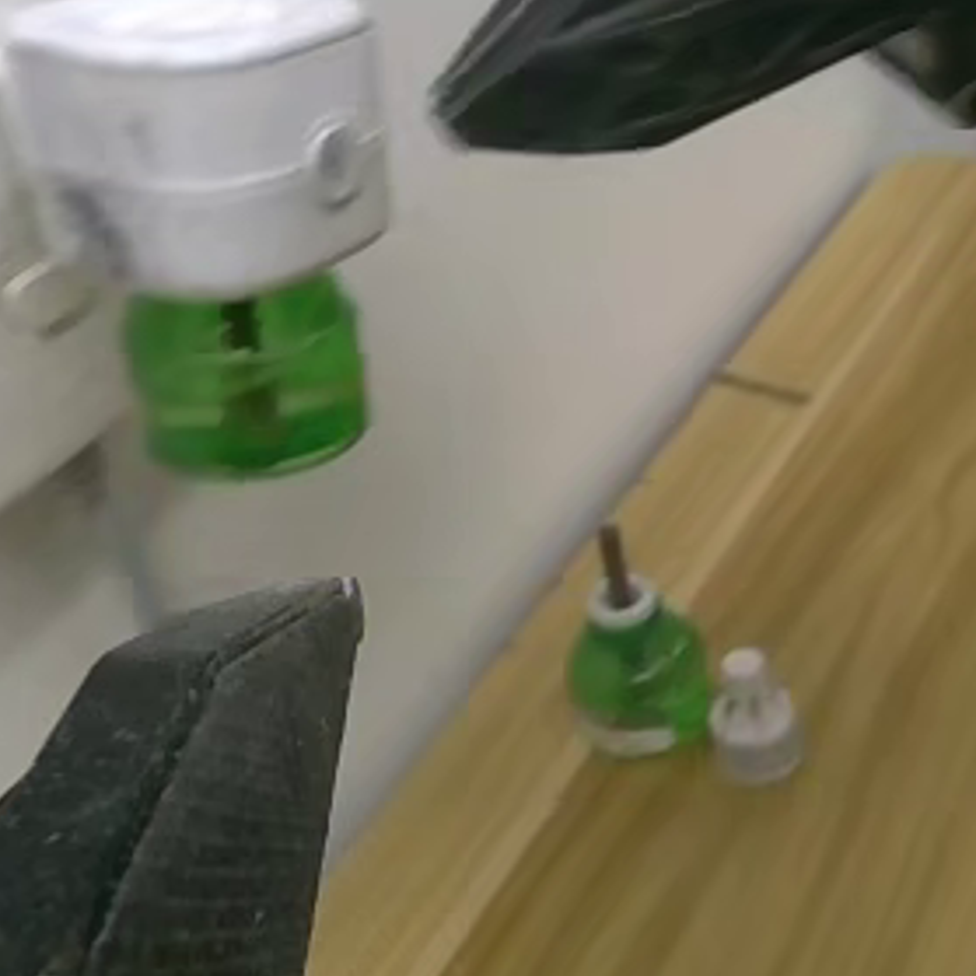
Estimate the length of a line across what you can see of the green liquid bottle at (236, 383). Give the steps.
True size ~ 4.1 cm
Edges: (140, 396), (362, 368)
Size in pixels = sqrt((362 - 140)**2 + (396 - 368)**2) = 224 px
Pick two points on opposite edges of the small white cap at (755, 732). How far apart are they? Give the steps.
True size ~ 4.3 cm
Edges: (735, 651), (768, 784)
Size in pixels = sqrt((768 - 735)**2 + (784 - 651)**2) = 137 px
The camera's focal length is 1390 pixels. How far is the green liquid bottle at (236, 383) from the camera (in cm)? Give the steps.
Distance = focal length * true size / size in pixels = 1390 * 4.1 / 224 = 25.4 cm
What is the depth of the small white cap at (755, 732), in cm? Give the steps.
Distance = focal length * true size / size in pixels = 1390 * 4.3 / 137 = 43.6 cm
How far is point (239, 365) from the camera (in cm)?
25.0
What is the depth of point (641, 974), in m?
0.373
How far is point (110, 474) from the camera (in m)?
0.319
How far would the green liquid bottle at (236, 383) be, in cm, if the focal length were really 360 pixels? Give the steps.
Distance = focal length * true size / size in pixels = 360 * 4.1 / 224 = 6.6 cm
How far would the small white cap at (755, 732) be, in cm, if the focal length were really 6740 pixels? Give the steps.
Distance = focal length * true size / size in pixels = 6740 * 4.3 / 137 = 211.5 cm
